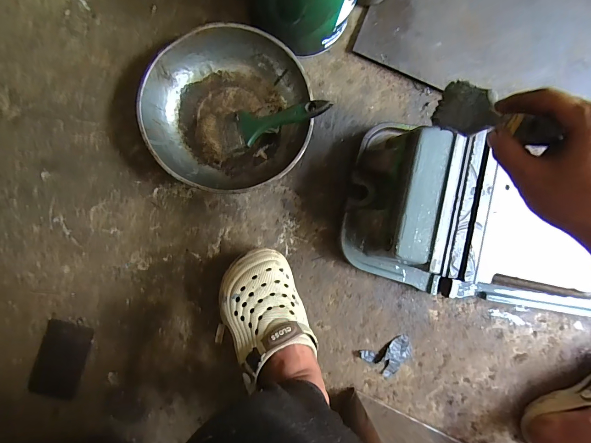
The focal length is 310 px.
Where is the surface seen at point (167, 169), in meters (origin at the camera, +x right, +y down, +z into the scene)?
(-0.182, -0.074, 0.449)

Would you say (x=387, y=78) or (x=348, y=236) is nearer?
(x=348, y=236)

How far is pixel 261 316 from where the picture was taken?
461 mm

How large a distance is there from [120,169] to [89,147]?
57 millimetres

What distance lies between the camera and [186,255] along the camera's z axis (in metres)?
0.51

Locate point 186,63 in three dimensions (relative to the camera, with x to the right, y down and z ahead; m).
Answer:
(-0.171, -0.247, 0.493)

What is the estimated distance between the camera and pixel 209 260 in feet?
1.70

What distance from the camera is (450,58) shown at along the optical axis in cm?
55.5

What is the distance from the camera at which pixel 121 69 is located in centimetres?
50.6

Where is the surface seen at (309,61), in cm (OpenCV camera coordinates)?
(2.4, -27.2, 53.3)

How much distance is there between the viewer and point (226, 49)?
0.49 m

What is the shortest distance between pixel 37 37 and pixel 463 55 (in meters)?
0.70

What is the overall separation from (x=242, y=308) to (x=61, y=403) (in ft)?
1.17

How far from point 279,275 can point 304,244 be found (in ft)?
0.27

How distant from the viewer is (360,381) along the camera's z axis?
537 mm

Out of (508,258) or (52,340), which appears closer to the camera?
(52,340)

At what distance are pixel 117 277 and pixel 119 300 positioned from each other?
38 mm

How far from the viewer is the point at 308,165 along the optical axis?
20.71 inches

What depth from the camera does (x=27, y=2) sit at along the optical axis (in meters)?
0.49

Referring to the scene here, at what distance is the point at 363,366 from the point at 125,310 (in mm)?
406
